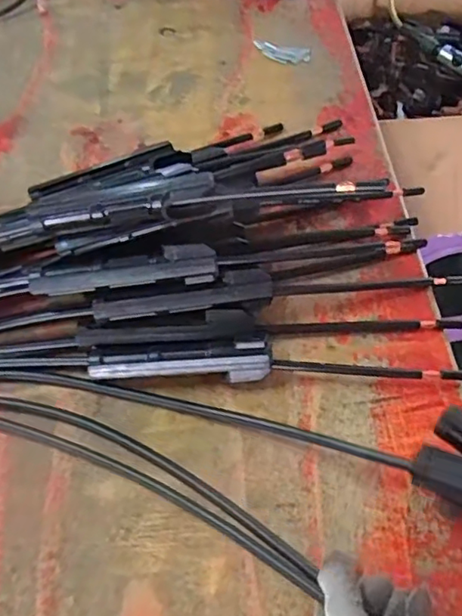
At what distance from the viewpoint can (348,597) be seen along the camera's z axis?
368mm

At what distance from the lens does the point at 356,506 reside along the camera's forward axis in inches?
17.97

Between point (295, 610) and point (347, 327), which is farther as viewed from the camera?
point (347, 327)

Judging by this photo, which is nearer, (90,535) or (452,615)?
(452,615)

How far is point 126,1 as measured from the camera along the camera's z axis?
0.857m

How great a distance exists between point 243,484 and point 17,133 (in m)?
0.495

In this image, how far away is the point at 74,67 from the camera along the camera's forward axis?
78.0 cm

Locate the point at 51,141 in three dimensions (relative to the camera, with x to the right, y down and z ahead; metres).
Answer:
(-0.209, -0.196, 0.704)

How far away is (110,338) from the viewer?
1.710 feet

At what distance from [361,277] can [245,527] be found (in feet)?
0.868

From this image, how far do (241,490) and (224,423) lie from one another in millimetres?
58

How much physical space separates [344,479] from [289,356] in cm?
12.0

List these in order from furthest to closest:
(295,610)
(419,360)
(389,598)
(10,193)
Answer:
(10,193) > (419,360) > (295,610) > (389,598)

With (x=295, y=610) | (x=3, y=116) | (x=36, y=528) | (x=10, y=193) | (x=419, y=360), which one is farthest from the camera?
(x=3, y=116)

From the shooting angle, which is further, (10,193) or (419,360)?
(10,193)

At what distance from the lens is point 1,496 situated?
19.03 inches

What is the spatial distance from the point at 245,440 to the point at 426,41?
0.798 m

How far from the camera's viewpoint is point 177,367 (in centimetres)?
49.8

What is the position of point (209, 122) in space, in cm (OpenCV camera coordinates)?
(-2.4, -22.8, 71.3)

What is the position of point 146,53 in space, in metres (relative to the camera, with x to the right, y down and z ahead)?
(-0.112, -0.344, 0.793)

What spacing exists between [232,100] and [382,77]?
43.8 centimetres

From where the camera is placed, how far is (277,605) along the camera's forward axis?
42.5 cm

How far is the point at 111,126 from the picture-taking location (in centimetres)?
71.2
